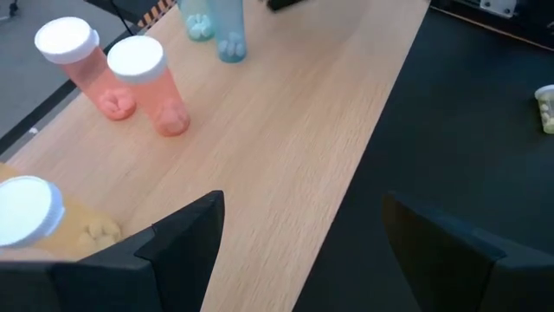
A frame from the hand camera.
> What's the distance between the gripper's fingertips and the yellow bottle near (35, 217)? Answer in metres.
approximately 0.099 meters
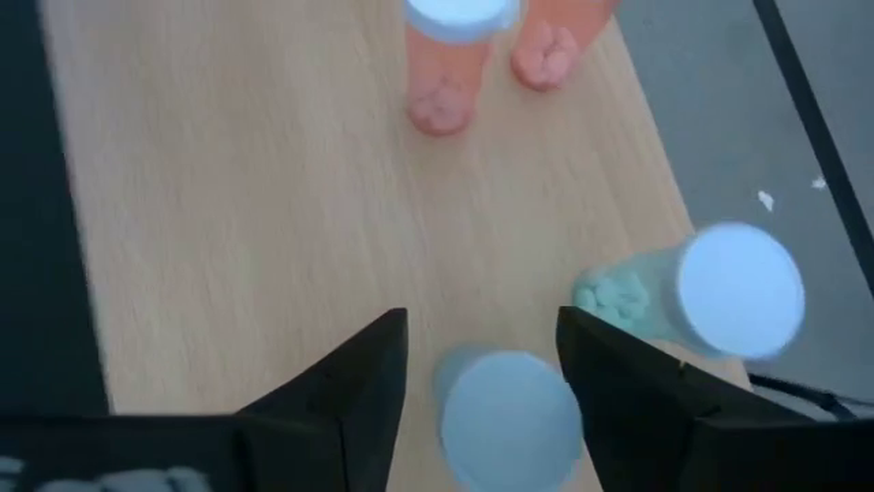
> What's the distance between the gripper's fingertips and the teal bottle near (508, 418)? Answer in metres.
approximately 0.035 meters
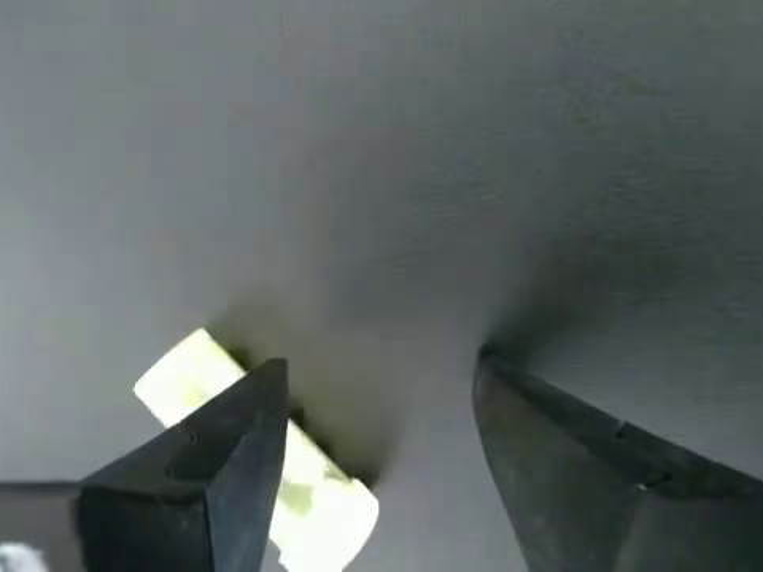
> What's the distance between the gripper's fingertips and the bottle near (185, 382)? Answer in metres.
approximately 0.044 meters
